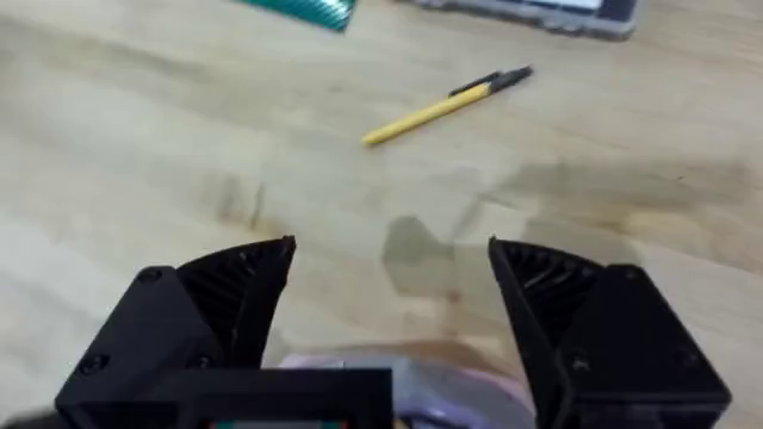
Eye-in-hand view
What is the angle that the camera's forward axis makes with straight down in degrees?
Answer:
18
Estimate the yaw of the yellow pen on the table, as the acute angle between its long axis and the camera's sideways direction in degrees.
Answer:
20
